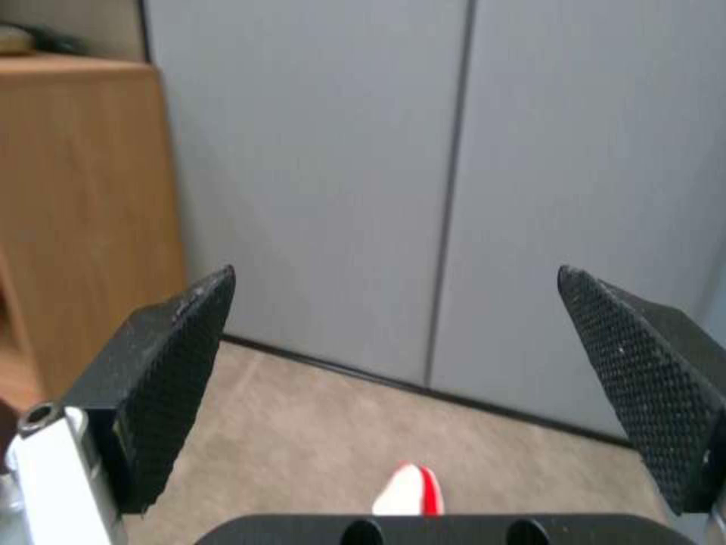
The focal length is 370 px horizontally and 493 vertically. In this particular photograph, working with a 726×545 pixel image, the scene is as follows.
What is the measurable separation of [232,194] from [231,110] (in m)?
0.121

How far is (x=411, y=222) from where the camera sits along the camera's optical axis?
2.046ft

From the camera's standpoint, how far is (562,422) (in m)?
0.664

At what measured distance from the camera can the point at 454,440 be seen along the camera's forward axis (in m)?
0.662

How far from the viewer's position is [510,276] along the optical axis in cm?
60.1

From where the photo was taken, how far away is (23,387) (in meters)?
0.603

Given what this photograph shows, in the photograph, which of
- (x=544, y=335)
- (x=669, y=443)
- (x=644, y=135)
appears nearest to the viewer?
(x=669, y=443)

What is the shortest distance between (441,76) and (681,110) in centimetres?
30.6

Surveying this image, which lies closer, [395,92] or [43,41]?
[395,92]

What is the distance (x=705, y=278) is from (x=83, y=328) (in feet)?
3.102

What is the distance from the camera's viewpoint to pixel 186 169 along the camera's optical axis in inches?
28.64

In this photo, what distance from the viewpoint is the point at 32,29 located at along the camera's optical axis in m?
0.736

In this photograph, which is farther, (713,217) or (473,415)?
(473,415)

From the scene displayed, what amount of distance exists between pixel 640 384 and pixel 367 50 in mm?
543

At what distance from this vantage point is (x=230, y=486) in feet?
1.858

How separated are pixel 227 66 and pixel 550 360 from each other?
674 mm

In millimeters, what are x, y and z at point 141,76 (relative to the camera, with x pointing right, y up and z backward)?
(-390, 256, -640)

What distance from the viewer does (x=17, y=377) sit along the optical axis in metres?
0.613

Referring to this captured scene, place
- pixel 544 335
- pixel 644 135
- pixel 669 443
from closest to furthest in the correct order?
pixel 669 443 → pixel 644 135 → pixel 544 335

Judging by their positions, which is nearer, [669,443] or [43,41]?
[669,443]

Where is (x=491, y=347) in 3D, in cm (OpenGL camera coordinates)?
(22.9, -10.2, -65.5)

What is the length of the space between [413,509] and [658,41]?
552 mm

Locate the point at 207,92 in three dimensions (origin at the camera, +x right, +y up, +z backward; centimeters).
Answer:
(-28.1, 24.1, -65.8)
